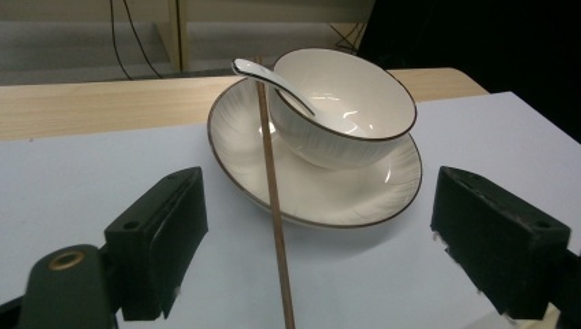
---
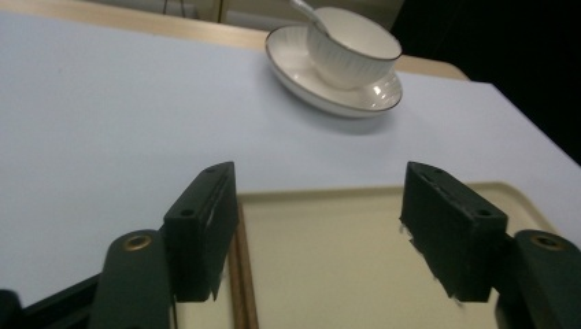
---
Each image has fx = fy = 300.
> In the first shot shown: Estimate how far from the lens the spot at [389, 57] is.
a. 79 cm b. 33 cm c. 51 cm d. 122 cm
d
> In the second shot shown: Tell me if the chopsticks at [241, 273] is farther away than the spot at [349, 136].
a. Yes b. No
b
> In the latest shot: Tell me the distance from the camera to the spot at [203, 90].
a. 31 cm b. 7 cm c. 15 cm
a
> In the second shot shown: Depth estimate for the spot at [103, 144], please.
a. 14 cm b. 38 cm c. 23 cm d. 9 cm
c
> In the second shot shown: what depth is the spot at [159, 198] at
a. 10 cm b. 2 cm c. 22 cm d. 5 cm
c
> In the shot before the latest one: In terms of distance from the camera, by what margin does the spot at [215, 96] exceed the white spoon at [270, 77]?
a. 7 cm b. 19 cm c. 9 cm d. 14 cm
d
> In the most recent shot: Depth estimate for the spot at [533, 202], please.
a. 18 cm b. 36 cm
b
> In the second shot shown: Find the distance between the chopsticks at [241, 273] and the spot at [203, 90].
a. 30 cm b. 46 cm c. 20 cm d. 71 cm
c
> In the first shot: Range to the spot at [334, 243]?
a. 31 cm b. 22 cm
b
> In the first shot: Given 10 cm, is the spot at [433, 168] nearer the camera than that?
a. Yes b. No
b
